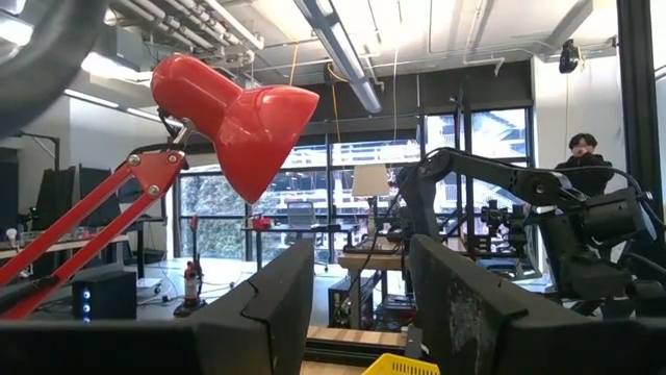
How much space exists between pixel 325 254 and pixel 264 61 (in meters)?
2.79

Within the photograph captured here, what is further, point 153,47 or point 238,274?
point 238,274

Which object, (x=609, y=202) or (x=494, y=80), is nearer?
(x=609, y=202)

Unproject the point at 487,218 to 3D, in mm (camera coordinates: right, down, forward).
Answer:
(1002, 180, 2211)

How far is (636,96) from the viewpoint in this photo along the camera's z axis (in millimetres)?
585

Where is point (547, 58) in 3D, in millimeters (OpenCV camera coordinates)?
(2425, -1506, 3805)

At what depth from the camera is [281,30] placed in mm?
3856

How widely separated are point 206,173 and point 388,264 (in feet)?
14.24

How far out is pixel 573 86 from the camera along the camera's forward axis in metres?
3.66

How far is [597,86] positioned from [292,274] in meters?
4.64

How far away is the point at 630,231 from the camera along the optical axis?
45.9 cm

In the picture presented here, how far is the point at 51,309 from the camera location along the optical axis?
332.8 cm

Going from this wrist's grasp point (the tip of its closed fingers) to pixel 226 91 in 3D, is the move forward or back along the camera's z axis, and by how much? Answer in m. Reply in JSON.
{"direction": "forward", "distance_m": 0.177}

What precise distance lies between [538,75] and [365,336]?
408.9 centimetres

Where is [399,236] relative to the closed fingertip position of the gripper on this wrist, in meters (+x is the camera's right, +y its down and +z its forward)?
(0.393, 0.272, 2.026)

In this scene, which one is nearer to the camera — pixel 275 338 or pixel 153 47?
pixel 275 338

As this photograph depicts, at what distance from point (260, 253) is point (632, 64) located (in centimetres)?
486.9

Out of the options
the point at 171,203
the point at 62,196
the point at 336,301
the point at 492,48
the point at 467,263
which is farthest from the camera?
the point at 171,203

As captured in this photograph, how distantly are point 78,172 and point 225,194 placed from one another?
2217 millimetres

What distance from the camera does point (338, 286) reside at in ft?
8.47

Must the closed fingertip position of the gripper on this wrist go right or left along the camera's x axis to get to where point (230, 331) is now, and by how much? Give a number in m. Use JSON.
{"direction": "left", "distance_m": 0.023}

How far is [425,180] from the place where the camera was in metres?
0.69

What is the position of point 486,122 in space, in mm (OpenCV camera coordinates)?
(1848, -837, 4102)

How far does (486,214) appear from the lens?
2221mm

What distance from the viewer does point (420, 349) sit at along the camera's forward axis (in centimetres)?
70.9

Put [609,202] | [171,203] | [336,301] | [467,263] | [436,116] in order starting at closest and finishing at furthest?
[467,263], [609,202], [336,301], [436,116], [171,203]

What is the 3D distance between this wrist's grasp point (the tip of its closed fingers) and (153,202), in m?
0.26
